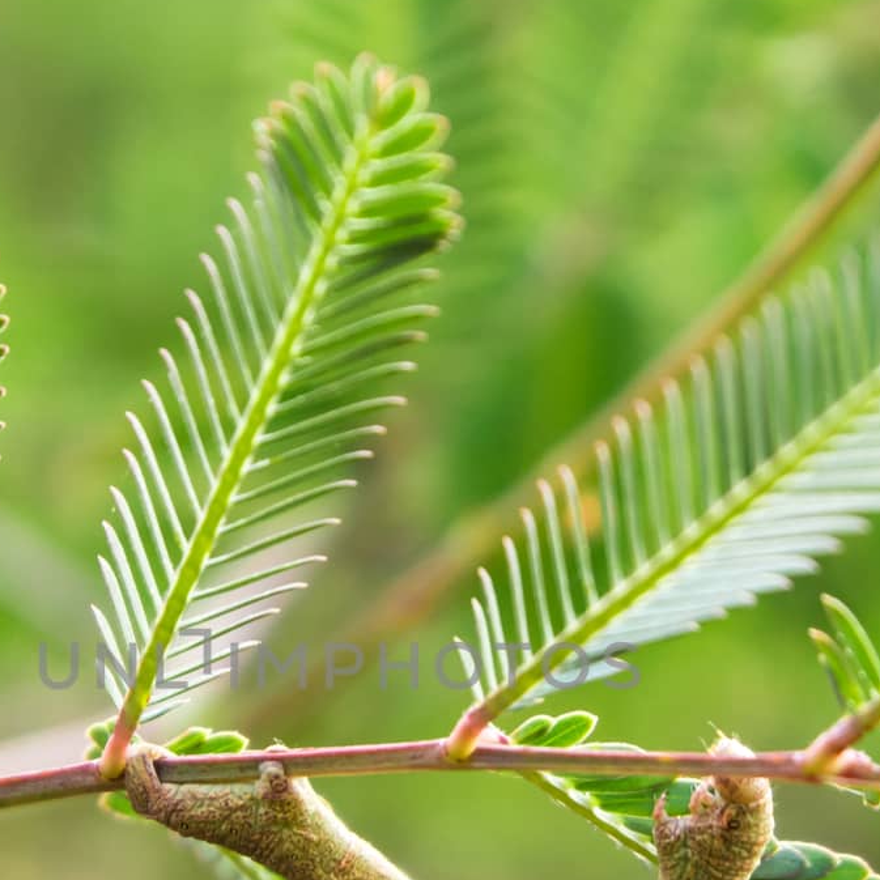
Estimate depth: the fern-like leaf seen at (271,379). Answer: approximately 6.6 cm
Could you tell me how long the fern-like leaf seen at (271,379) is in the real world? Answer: approximately 2.8 cm
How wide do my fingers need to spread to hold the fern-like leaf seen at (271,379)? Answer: approximately 0.9 cm
